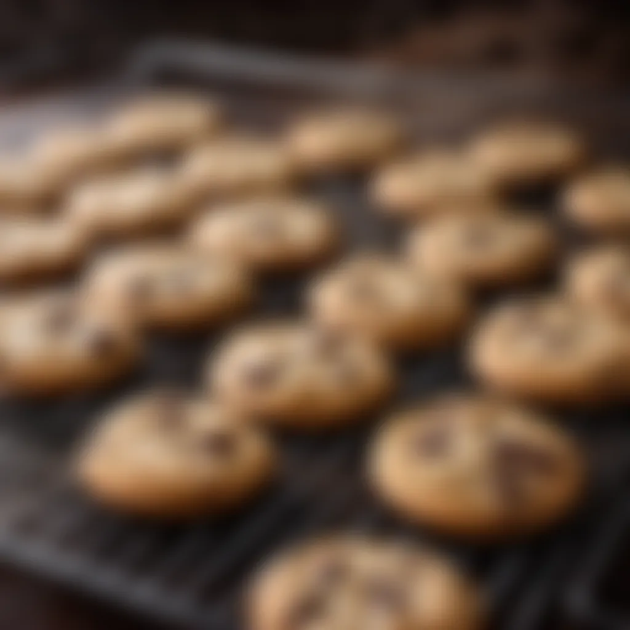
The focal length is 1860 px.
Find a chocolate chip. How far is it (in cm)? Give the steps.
Location: (525, 457)
Opposite edges: (494, 450), (558, 465)
Size in pixels = √((558 - 494)² + (465 - 450)²) = 66 px
Actual size ≈ 2.2 cm
Distance = focal length × actual size / size in pixels = 1860 × 2.2 / 66 = 62.0 cm
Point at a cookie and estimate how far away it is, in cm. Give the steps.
Location: (477, 469)
Opposite edges: (371, 455), (582, 480)
Size in pixels = √((582 - 371)² + (480 - 455)²) = 212 px
Actual size ≈ 7.3 cm
Distance = focal length × actual size / size in pixels = 1860 × 7.3 / 212 = 64.0 cm
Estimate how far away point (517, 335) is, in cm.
73.1
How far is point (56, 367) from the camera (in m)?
0.710
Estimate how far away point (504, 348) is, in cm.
72.4
